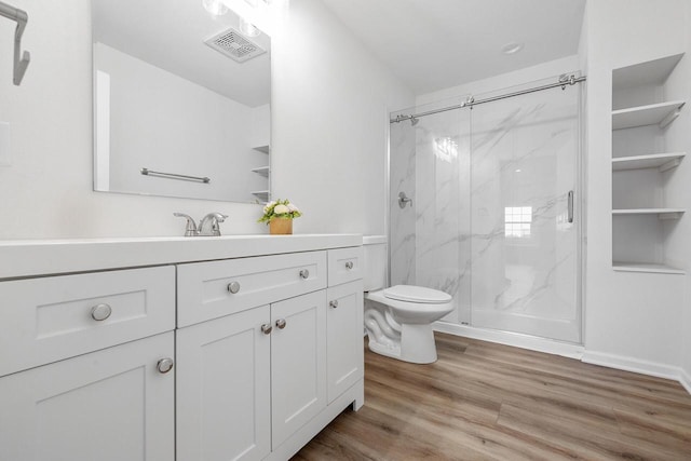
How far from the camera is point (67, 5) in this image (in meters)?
1.01

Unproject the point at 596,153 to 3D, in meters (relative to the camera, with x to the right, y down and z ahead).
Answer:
(1.67, -0.51, 2.07)

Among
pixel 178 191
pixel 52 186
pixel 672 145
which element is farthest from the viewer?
pixel 672 145

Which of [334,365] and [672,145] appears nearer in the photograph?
[334,365]

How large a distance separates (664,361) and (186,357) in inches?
104

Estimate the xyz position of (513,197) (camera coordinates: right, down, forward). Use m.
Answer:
(1.45, -0.29, 2.69)

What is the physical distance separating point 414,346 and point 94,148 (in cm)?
200

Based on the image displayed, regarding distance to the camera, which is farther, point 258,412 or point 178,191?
point 178,191

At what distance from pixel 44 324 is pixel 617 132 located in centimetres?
334

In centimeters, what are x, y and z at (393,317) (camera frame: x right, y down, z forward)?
(36, 65, 231)

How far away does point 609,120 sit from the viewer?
2037 millimetres

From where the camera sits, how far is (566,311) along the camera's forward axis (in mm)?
2496

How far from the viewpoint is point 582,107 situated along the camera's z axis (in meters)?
2.30

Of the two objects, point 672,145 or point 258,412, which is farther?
point 672,145

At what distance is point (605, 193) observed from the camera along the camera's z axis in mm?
2041

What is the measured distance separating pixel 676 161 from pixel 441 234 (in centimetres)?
161

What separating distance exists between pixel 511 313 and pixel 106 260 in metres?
2.92

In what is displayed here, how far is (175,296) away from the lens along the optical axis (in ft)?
2.60

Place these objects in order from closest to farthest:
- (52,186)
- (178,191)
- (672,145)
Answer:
(52,186), (178,191), (672,145)

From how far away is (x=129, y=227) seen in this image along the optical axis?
3.79 ft

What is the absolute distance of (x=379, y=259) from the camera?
7.87ft

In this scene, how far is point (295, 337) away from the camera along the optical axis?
3.78 feet

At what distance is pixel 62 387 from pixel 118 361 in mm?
97
